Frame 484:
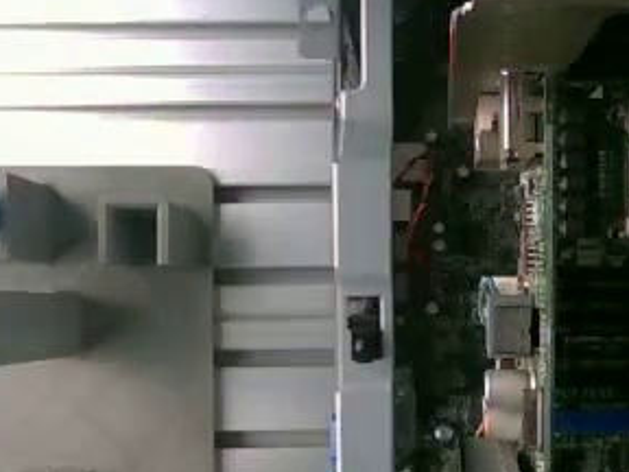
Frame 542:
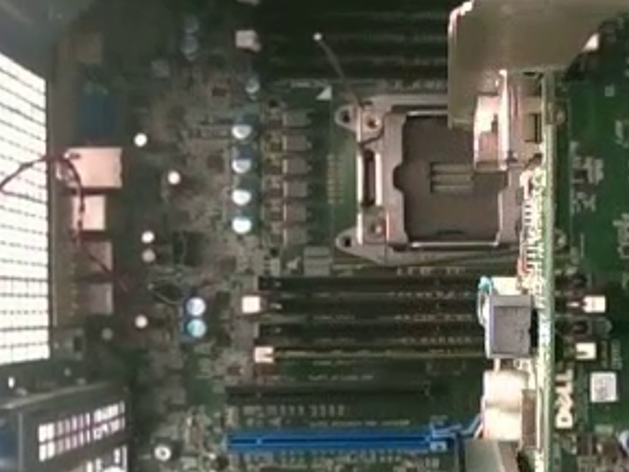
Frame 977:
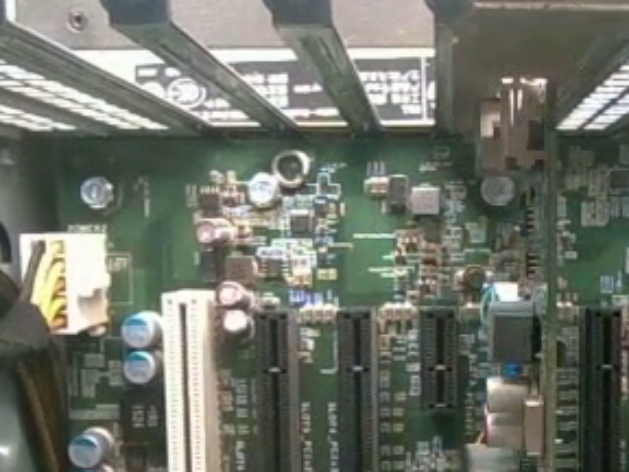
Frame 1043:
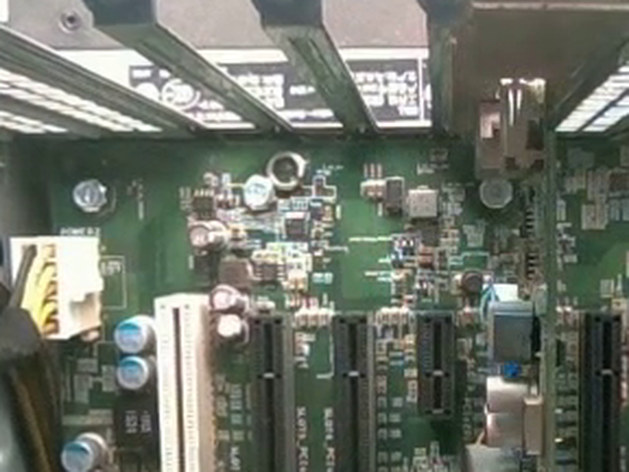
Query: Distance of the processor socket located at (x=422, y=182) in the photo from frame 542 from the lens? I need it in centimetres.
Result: 38.5 cm
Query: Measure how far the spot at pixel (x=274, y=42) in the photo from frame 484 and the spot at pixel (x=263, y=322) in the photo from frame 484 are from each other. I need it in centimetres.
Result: 13.7 cm
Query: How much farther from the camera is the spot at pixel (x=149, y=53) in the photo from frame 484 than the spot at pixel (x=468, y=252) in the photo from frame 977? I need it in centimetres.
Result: 23.2 cm
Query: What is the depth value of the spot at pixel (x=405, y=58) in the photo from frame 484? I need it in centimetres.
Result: 40.9 cm
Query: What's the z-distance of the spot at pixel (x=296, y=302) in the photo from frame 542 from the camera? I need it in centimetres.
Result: 38.5 cm
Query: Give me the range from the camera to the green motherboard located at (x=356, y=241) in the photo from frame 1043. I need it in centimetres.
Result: 21.7 cm
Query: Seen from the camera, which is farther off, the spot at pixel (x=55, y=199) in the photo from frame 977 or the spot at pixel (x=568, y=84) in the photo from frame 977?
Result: the spot at pixel (x=55, y=199) in the photo from frame 977
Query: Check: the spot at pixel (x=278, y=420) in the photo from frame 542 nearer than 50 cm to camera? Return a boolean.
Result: true
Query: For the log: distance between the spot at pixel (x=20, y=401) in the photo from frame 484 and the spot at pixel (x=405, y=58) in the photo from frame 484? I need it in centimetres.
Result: 24.6 cm
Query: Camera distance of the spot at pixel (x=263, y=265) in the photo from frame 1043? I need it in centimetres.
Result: 21.9 cm
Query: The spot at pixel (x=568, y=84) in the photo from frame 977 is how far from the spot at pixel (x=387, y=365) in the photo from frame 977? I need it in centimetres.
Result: 9.6 cm
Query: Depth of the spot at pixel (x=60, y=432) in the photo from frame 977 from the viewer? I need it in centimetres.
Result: 22.5 cm
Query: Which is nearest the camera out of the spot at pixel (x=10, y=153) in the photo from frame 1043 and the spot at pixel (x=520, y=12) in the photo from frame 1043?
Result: the spot at pixel (x=520, y=12) in the photo from frame 1043
